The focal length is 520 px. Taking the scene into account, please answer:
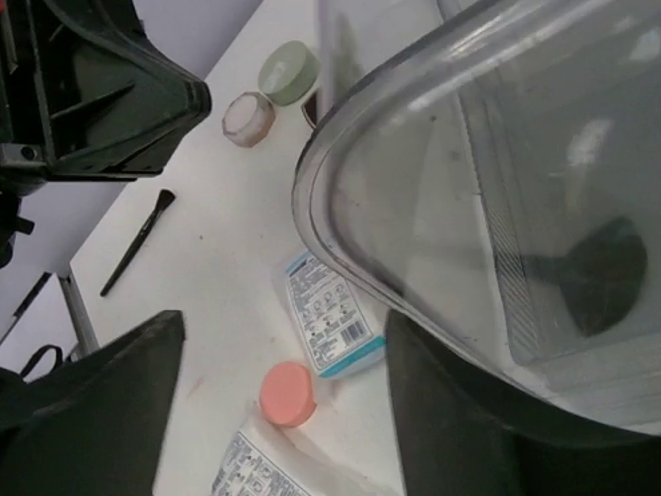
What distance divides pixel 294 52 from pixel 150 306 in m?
0.359

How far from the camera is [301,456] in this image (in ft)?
1.344

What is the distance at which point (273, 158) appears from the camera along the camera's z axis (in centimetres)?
62.2

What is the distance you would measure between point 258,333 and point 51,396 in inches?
17.47

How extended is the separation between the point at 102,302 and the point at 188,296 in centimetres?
19.2

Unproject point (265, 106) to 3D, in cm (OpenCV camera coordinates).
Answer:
(-8.1, -17.4, 64.6)

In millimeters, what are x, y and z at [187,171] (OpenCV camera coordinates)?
(-200, -106, 724)

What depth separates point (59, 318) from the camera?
0.769 m

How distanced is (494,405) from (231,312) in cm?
49.4

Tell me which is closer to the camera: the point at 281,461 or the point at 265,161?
the point at 281,461

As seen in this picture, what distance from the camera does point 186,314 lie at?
1.967ft

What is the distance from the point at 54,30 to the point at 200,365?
0.386 m

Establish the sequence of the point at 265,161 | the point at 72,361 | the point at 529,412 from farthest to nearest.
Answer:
the point at 72,361 > the point at 265,161 > the point at 529,412

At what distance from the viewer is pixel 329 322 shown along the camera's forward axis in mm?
420

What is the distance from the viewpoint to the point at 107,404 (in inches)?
3.56

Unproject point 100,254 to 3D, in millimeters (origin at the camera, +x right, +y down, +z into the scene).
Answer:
(-350, 10, 777)

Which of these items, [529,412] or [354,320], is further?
[354,320]

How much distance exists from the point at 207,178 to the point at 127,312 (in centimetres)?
20.6

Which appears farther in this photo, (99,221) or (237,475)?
(99,221)

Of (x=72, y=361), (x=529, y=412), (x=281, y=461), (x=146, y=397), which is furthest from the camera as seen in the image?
(x=72, y=361)

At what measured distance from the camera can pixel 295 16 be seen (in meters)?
0.720

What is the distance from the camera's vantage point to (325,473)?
1.296ft

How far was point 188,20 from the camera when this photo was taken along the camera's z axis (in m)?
0.778
